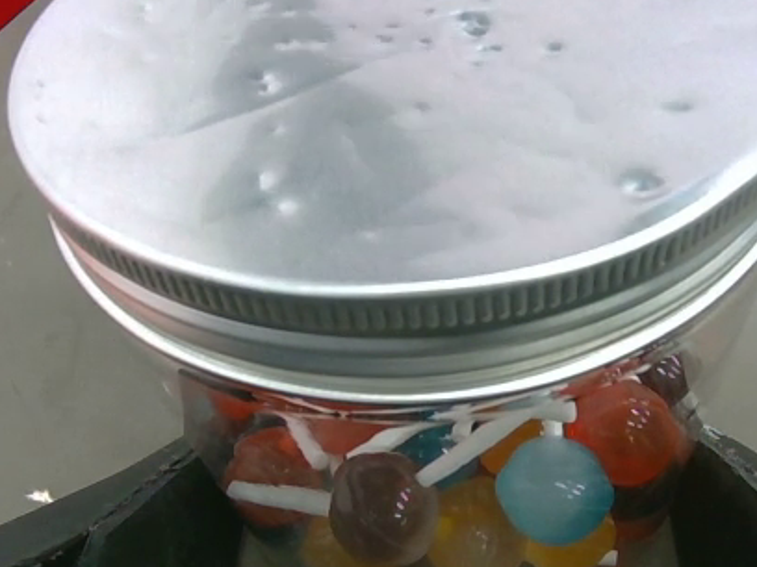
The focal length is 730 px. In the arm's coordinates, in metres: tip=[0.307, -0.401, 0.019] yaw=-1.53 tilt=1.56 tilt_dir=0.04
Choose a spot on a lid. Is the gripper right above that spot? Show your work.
Lid: at (333, 136)
Going straight down, the gripper lands at: (455, 433)
Offset right in the image ≈ -0.003 m
Offset up in the image ≈ -0.028 m, ignoring height (the point only appears above the landing spot because of the viewpoint)
Image right, in the arm's axes = (cos(yaw), sin(yaw)) = (cos(-1.53), sin(-1.53)) = (0.041, -0.999)
Image up, in the arm's axes = (-sin(yaw), cos(yaw)) = (0.999, 0.041)
Move = offset right · image right + offset up · image up = -0.003 · (0.041, -0.999) + (-0.028) · (0.999, 0.041) = (-0.028, 0.002) m
New position = tip + move = (0.307, -0.401) + (-0.028, 0.002) = (0.279, -0.399) m
Distance to move = √((-0.028)² + 0.002²) = 0.028 m
Lined up (within 0.02 m)? 0.028 ≥ 0.02, so no
